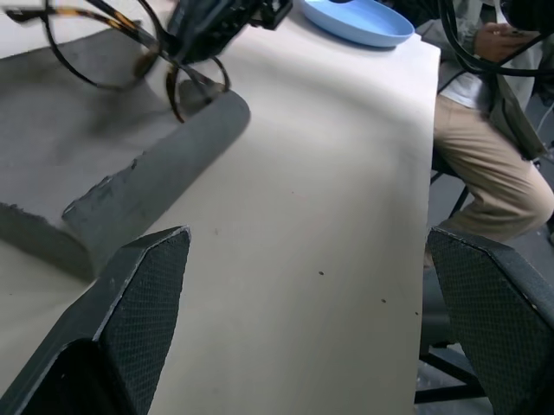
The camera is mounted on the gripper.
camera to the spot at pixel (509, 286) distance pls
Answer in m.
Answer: 0.067 m
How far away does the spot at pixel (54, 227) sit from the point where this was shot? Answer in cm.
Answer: 12.9 cm
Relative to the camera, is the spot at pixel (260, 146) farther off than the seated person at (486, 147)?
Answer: no
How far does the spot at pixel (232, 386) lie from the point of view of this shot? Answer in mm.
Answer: 130 mm
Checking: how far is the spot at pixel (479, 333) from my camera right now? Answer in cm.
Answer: 7.6 cm
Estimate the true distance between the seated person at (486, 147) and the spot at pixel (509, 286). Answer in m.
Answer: 0.944 m
